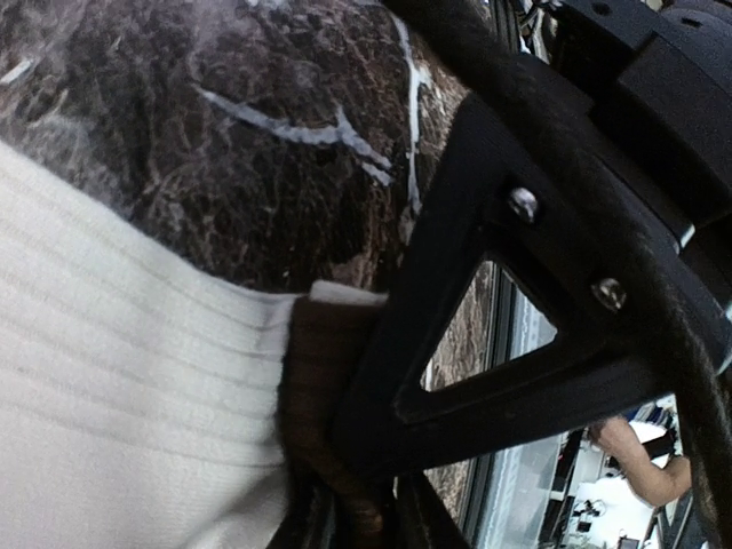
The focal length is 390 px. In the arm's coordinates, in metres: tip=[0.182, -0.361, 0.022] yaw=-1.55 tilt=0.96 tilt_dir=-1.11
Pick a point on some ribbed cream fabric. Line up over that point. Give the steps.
Ribbed cream fabric: at (141, 363)
Going straight down, the gripper lands at: (365, 484)
Error right in the picture ≈ -0.047 m
Error up in the picture ≈ 0.041 m
Picture right, in the arm's axes = (cos(yaw), sin(yaw)) = (cos(-1.55), sin(-1.55)) = (0.021, -1.000)
Picture up, in the arm's axes = (-sin(yaw), cos(yaw)) = (1.000, 0.021)
Move = error right * picture right + error up * picture up = -0.047 * (0.021, -1.000) + 0.041 * (1.000, 0.021) = (0.040, 0.048) m
Target = tip + move = (0.182, -0.361) + (0.040, 0.048) = (0.222, -0.313) m
Length of the move = sqrt(0.040^2 + 0.048^2) = 0.062 m
Lined up to begin with (within 0.02 m)? 0.062 >= 0.02, so no
